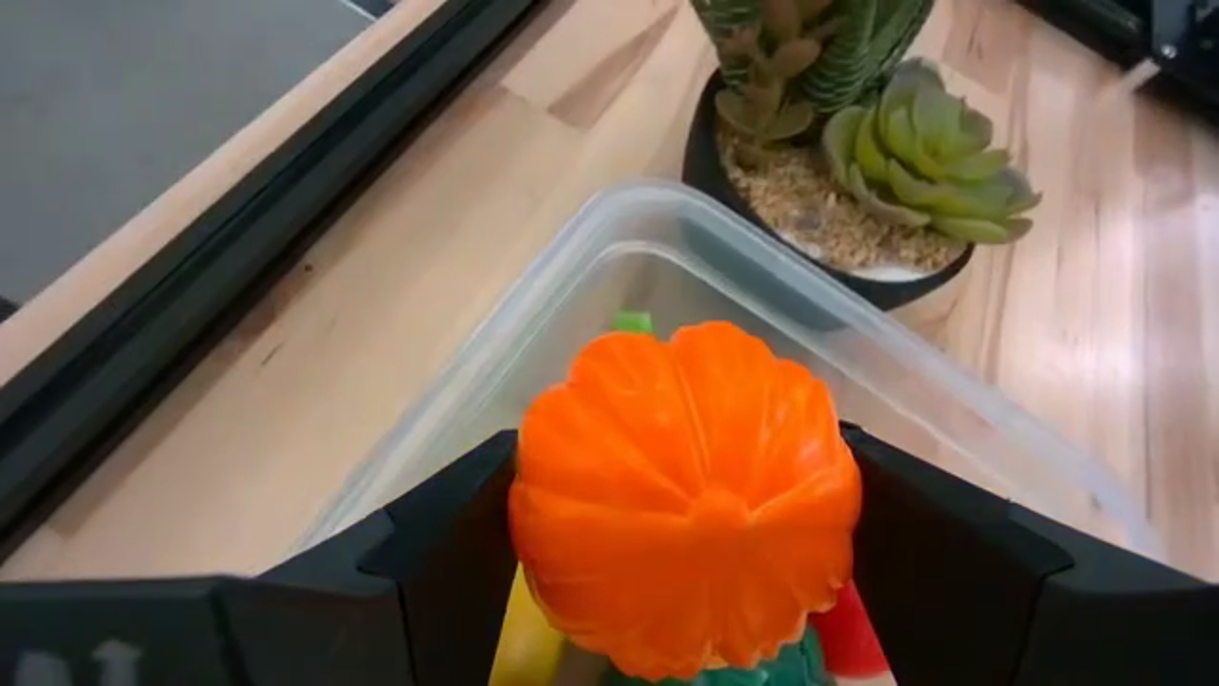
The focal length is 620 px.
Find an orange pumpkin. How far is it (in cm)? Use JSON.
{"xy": [680, 490], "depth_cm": 7.8}
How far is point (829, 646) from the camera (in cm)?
14.5
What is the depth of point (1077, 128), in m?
0.35
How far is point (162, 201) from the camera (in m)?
0.18
